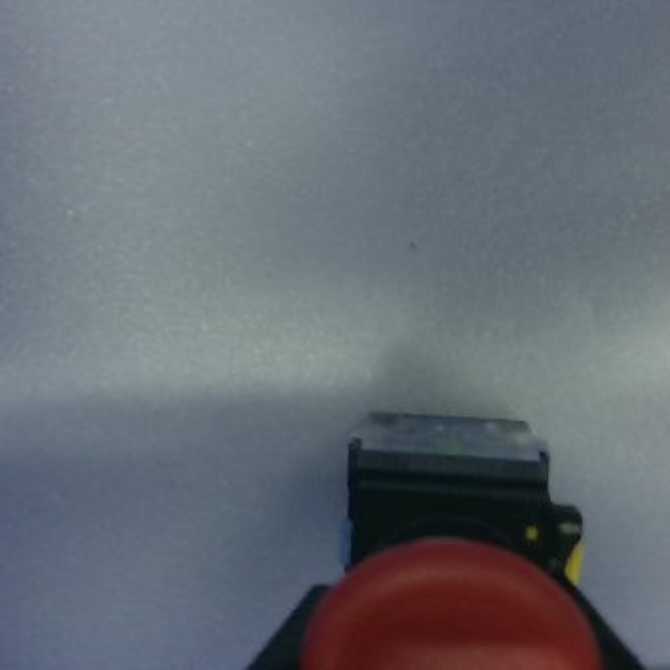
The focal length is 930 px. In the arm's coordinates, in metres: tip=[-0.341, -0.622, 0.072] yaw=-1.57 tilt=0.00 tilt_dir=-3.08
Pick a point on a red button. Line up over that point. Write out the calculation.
Red button: pixel (453, 663)
Spot straight below the gripper: (435, 627)
Error right in the picture ~ 0.000 m
Error up in the picture ~ 0.013 m (measured in the arm's xy plane; from this camera angle, the point appears below the landing spot)
Picture right, in the arm's axes = (cos(yaw), sin(yaw)) = (cos(-1.57), sin(-1.57)) = (0.001, -1.000)
Picture up, in the arm's axes = (-sin(yaw), cos(yaw)) = (1.000, 0.001)
Move = error right * picture right + error up * picture up = 0.000 * (0.001, -1.000) + 0.013 * (1.000, 0.001) = (0.013, 0.000) m
Goal = tip + move = (-0.341, -0.622) + (0.013, 0.000) = (-0.328, -0.622) m
Length of the move = sqrt(0.013**2 + 0.000**2) = 0.013 m
Lined up before moving (within 0.02 m)? 0.013 < 0.02, so yes
